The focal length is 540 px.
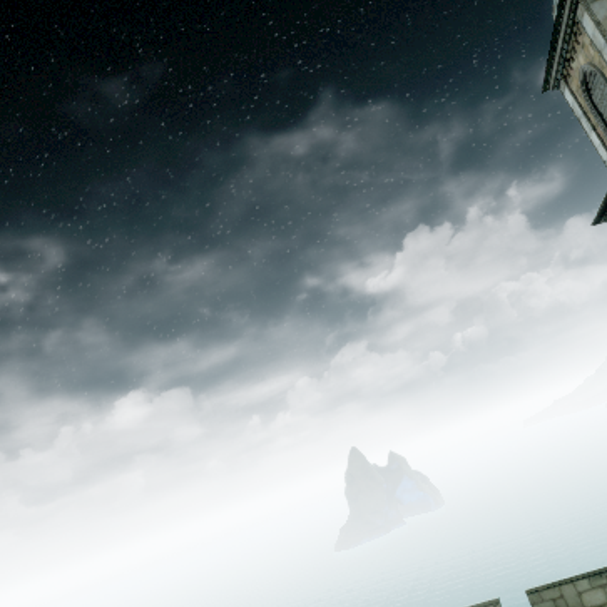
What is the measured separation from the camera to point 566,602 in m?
13.0

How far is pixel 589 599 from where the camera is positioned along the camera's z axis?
42.3 ft

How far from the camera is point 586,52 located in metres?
18.8

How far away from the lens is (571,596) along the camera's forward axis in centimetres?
1302

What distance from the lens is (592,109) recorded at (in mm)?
20025
